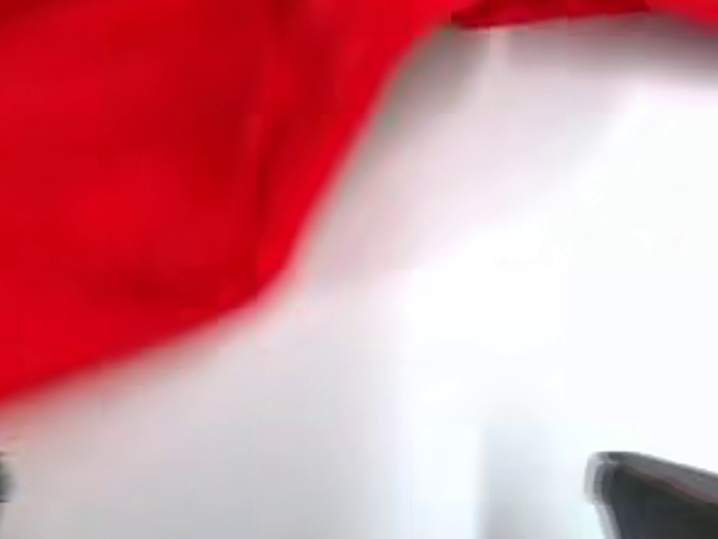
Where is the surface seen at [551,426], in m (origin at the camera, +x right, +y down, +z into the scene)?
(0.027, 0.022, 0.136)

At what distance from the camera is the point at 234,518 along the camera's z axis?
0.13 meters

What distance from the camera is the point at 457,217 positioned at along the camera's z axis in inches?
6.25

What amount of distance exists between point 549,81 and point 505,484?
2.96 inches

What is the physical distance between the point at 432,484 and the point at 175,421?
3.9cm

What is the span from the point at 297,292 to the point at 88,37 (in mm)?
60

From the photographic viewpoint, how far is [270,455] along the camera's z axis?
0.14 metres

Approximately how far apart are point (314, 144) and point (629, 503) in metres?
0.07

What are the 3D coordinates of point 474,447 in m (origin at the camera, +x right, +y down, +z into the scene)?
(0.016, 0.025, 0.135)

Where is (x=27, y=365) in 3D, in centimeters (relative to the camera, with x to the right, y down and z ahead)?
(-5.0, 1.4, 13.8)

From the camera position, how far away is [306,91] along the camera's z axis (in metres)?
0.14

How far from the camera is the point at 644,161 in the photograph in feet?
0.53

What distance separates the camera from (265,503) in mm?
132

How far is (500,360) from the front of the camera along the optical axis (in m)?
0.14

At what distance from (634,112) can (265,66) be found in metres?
0.06

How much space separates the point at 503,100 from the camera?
0.17 metres

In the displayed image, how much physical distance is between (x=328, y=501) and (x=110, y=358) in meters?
0.04

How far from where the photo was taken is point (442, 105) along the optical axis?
173 millimetres
